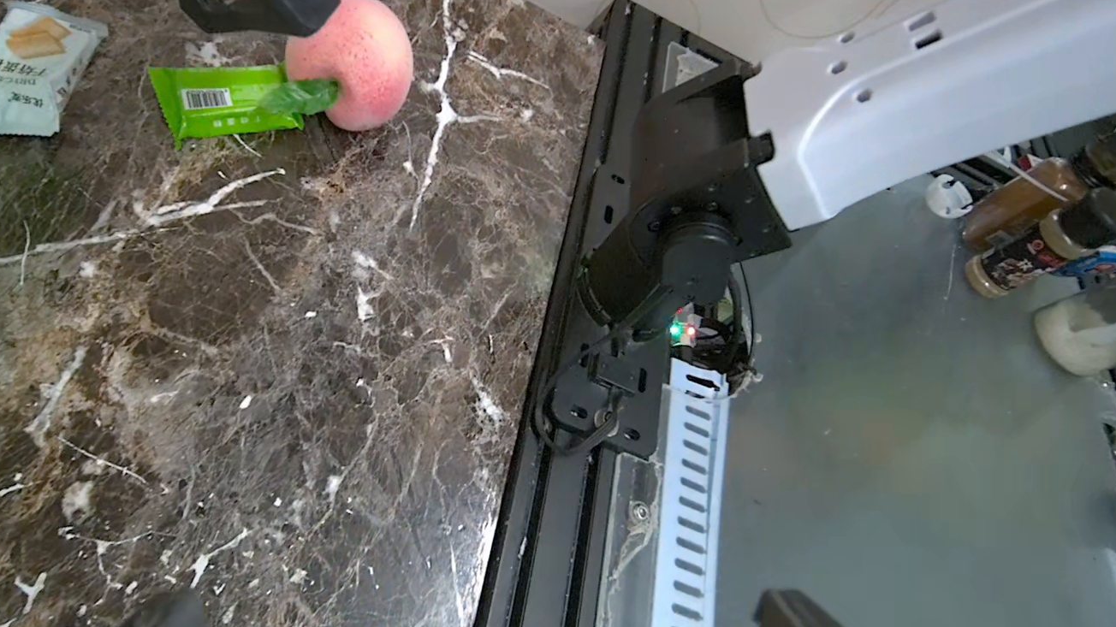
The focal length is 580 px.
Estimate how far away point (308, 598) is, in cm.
26.6
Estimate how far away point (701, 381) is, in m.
0.386
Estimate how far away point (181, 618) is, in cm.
8.7
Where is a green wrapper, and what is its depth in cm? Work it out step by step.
Position in the image: (206, 98)
Endpoints: (221, 68), (232, 133)
Size in pixels = sqrt((232 - 221)^2 + (133 - 68)^2) = 66 px
Real size: about 4.0 cm
Depth = focal length * real size / size in pixels = 580 * 4.0 / 66 = 35.2 cm
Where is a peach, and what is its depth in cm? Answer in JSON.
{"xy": [355, 52], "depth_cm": 33.3}
